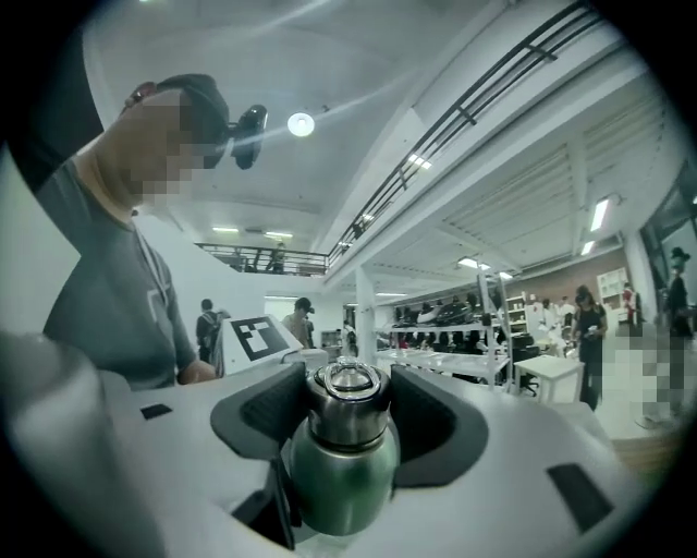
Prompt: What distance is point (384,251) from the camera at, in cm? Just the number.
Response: 260

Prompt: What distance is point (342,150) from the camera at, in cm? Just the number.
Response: 326

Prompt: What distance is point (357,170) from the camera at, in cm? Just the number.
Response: 382

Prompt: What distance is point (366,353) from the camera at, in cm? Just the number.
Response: 280

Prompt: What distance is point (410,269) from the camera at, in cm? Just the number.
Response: 434

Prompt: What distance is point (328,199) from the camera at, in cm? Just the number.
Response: 501

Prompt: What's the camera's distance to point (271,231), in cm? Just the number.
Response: 657

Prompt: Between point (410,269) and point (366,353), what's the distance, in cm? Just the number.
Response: 262

